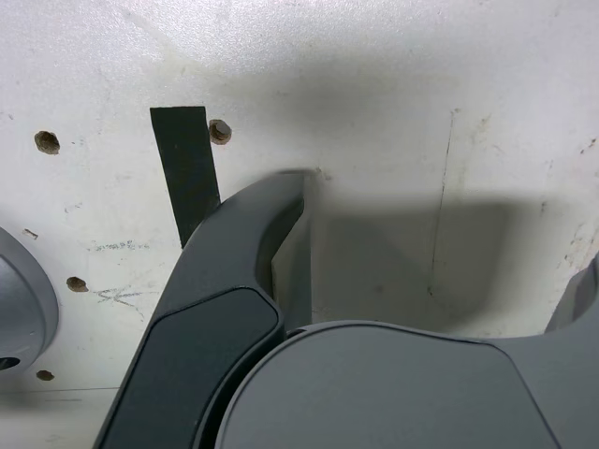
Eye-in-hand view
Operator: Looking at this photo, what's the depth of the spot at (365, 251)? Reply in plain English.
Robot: Relative to the camera, the spot at (365, 251) sits at a depth of 16.1 centimetres.
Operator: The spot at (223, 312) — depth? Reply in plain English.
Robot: From the look of it, the spot at (223, 312) is 7.2 centimetres from the camera.
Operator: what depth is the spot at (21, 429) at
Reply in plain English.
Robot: The distance from the camera to the spot at (21, 429) is 21.3 centimetres.
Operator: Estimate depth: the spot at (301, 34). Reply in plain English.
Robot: From the viewpoint of this photo, the spot at (301, 34) is 11.7 centimetres away.
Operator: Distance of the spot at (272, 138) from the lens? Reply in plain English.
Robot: The image puts the spot at (272, 138) at a depth of 13.4 centimetres.
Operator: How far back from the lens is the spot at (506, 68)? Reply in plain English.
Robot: The estimated depth of the spot at (506, 68) from the camera is 12.5 centimetres.
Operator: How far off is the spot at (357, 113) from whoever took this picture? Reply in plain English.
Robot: In camera coordinates, the spot at (357, 113) has a depth of 13.1 centimetres.
